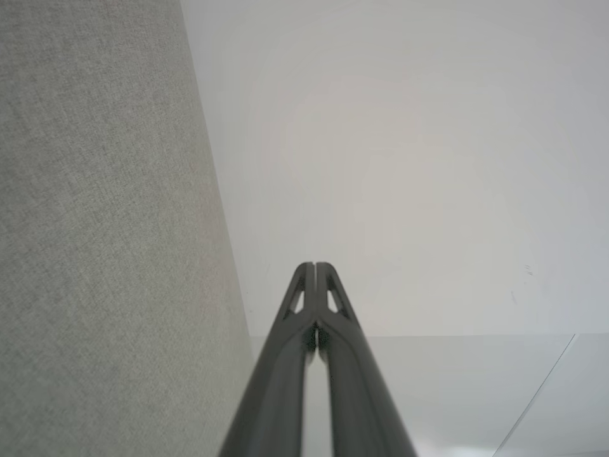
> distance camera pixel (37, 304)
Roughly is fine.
That's 14 centimetres.
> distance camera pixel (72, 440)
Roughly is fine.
That's 16 centimetres.
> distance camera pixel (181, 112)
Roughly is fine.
That's 26 centimetres.
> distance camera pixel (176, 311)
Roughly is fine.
That's 25 centimetres.
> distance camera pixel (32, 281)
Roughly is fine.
That's 13 centimetres.
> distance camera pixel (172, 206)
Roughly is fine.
That's 24 centimetres.
